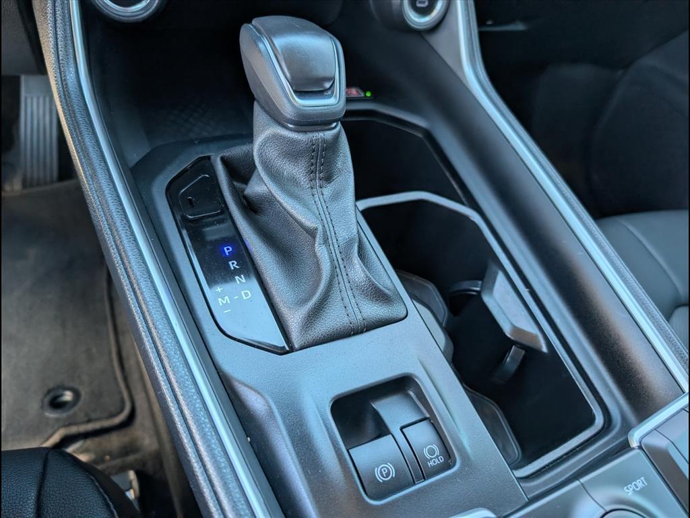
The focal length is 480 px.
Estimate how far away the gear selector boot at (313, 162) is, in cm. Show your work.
Endpoints: (255, 17), (335, 340)
Physical span ~ 19.6 cm
Span in pixels = sqrt((335 - 255)**2 + (340 - 17)**2) = 333 px
Depth = focal length * physical span / span in pixels = 480 * 19.6 / 333 = 28.3 cm
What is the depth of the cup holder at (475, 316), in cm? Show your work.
Endpoints: (407, 191), (566, 454)
Physical span ~ 23.6 cm
Span in pixels = sqrt((566 - 407)**2 + (454 - 191)**2) = 307 px
Depth = focal length * physical span / span in pixels = 480 * 23.6 / 307 = 36.9 cm
